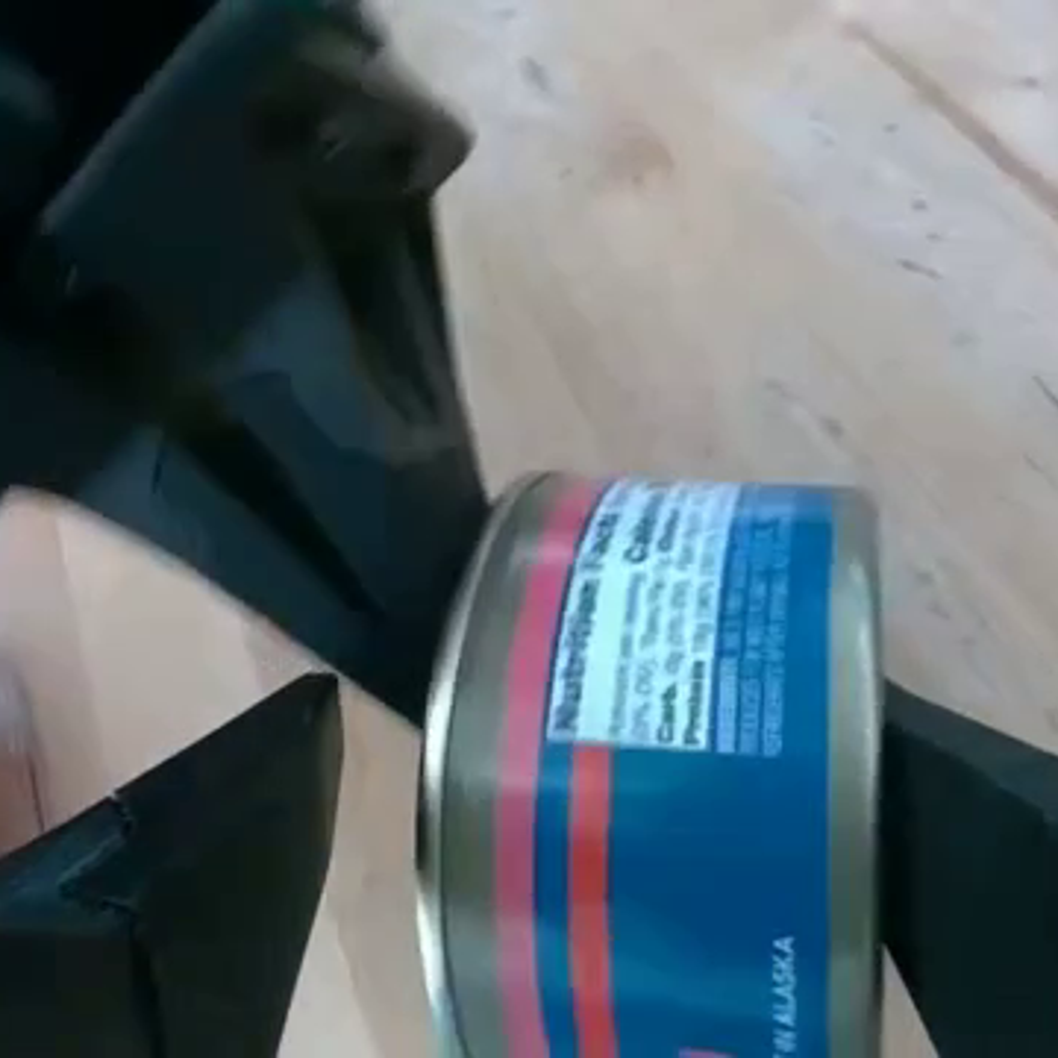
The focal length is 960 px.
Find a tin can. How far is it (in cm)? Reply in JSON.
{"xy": [659, 686], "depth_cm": 9.0}
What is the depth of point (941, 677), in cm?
15.2
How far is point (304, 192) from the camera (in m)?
0.102
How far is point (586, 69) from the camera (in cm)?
23.1
